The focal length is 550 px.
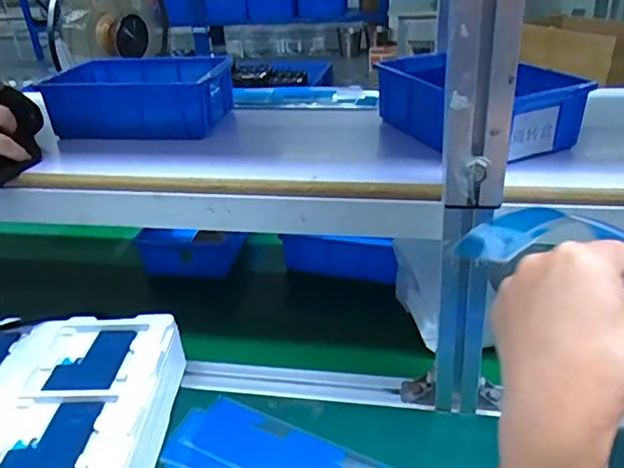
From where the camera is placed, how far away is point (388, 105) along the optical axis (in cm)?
61.3

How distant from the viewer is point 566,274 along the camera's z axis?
0.263 metres

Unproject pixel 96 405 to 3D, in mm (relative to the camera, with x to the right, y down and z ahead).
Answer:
(-198, 158, 506)

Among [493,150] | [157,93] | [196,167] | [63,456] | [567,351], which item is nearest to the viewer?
[567,351]

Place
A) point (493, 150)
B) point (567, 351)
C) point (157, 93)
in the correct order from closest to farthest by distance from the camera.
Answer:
point (567, 351) → point (493, 150) → point (157, 93)

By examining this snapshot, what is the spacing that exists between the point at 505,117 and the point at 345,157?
286mm

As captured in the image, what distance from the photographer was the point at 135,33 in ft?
4.958

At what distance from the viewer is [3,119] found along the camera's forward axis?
1.751 ft

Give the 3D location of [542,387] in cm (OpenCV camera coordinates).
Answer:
(10.4, 6.9, 24.8)

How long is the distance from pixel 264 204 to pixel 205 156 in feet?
0.615

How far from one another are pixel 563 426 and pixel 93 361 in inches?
18.41

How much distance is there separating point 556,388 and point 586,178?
0.945 feet

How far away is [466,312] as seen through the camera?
19.45 inches

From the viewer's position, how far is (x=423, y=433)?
527mm

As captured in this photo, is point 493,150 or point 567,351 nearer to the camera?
point 567,351

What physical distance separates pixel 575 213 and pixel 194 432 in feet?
1.344

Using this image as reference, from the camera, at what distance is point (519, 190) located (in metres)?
0.464

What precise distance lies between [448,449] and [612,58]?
245.7 centimetres

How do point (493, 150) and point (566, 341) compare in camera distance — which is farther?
point (493, 150)

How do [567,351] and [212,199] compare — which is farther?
[212,199]

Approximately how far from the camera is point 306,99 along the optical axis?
71.7 cm

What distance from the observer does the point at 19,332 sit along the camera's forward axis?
596 mm

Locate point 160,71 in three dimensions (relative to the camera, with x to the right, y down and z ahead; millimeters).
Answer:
(-193, -207, 700)
